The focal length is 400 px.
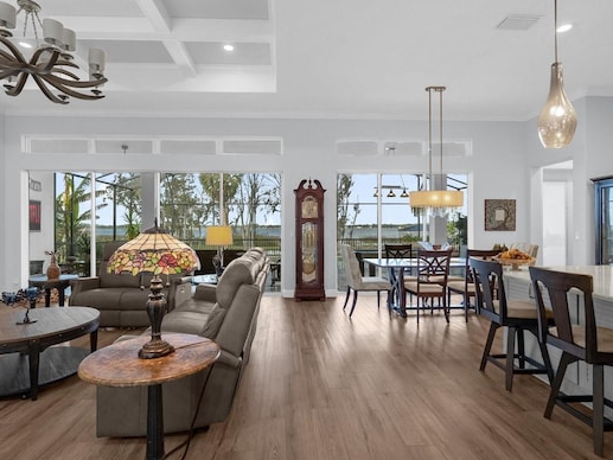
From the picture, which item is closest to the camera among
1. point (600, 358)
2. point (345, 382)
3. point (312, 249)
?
point (600, 358)

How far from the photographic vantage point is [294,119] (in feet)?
22.8

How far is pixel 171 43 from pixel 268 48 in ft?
4.13

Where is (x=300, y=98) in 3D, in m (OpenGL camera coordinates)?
(-0.10, 2.05, -6.18)

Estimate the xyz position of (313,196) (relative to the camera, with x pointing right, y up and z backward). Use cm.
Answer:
(12, 57, -669)

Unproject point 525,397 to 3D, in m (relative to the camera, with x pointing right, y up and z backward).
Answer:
(1.62, -1.24, -2.99)

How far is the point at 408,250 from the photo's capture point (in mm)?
6779

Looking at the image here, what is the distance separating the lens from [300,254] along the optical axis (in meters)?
6.72

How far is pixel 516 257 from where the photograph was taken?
3734 mm

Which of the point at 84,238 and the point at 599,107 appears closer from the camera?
the point at 599,107

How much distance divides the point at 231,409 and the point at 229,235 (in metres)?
2.79

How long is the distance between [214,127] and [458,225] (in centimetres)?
505

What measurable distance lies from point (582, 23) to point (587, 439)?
3.75 metres

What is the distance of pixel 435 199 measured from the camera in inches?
220

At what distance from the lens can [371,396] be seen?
301cm

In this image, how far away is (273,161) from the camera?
6.98 m

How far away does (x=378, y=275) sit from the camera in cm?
664

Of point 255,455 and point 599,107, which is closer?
point 255,455

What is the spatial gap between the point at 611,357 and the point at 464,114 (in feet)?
18.5

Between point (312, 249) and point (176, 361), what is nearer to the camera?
point (176, 361)

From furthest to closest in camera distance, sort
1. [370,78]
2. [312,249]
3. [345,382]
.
[312,249] > [370,78] > [345,382]

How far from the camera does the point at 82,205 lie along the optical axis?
7.62 metres

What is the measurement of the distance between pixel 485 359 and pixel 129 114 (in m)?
6.52
